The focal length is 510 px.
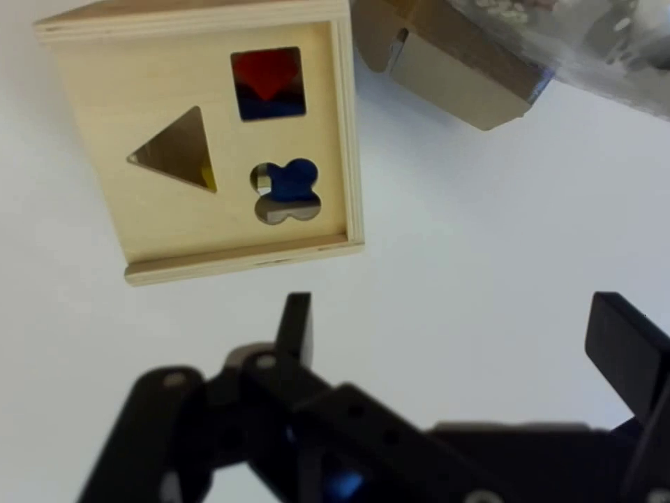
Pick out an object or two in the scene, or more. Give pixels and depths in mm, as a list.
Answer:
- wooden box [231, 147]: 269 mm

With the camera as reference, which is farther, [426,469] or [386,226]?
[386,226]

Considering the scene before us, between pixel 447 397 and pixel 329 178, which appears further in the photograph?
pixel 447 397

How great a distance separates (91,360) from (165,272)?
0.840 feet

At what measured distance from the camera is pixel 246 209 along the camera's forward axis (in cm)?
28.8

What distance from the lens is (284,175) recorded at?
286 mm

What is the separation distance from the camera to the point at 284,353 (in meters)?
0.12

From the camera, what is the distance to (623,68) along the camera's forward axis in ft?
0.78

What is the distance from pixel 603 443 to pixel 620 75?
21.0 cm

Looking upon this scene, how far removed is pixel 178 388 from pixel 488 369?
0.52 m

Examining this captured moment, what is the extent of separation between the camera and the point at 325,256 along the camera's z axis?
0.30 meters

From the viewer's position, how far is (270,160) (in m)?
0.28

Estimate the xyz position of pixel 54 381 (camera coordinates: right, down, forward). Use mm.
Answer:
(-265, 123, 494)

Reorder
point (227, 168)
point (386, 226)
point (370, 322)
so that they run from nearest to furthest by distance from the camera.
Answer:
1. point (227, 168)
2. point (386, 226)
3. point (370, 322)

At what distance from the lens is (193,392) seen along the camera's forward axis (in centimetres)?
10.5

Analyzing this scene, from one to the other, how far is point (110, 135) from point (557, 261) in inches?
16.74

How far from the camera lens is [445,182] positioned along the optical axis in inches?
17.56

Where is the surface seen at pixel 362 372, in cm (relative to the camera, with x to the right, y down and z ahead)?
(3.0, 12.9, 54.6)
